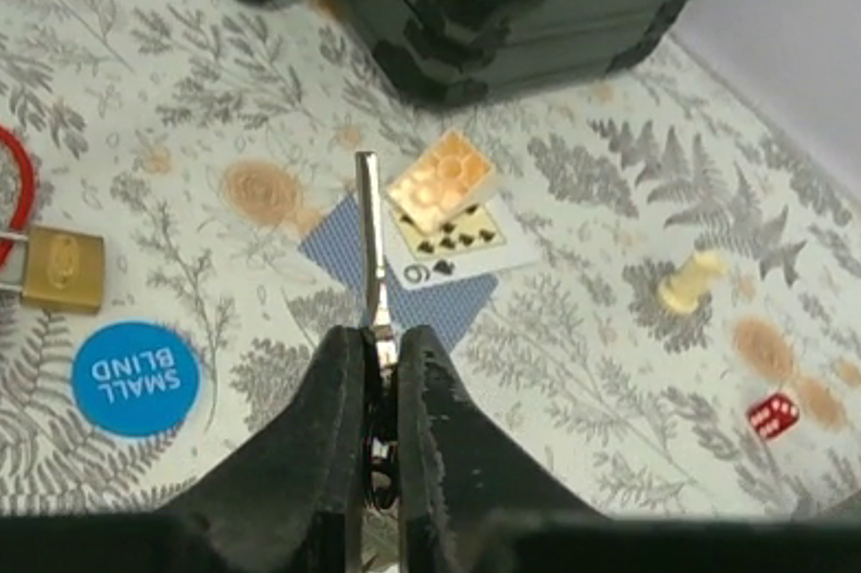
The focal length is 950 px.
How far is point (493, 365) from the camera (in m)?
0.451
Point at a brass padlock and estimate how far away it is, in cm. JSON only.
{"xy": [64, 253], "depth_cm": 39.0}
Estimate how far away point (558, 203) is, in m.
0.538
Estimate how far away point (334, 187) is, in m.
0.483
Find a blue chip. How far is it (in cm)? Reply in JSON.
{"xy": [135, 363], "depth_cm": 38.0}
